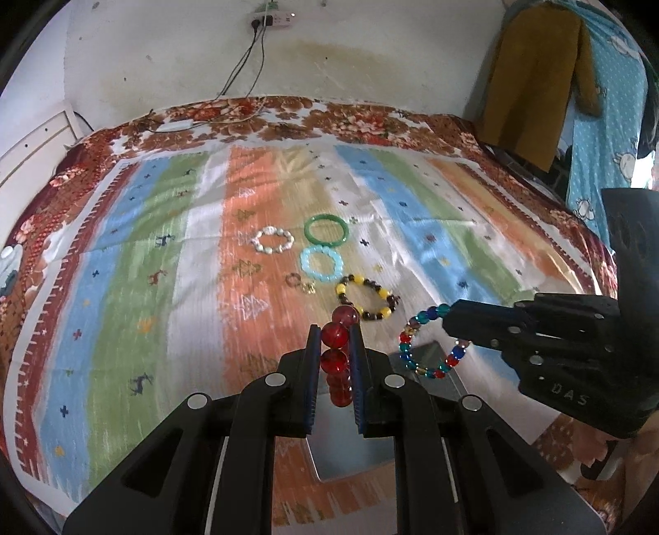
3D distance between the striped bedspread seen at (124, 247) and the point at (304, 215) - 0.337 m
3D distance between the point at (274, 336) and the point at (296, 109) - 0.906 m
3D distance between the point at (136, 189) and the point at (257, 128) - 0.470 m
3D distance between the point at (247, 267) and the point at (382, 207) - 0.296 m
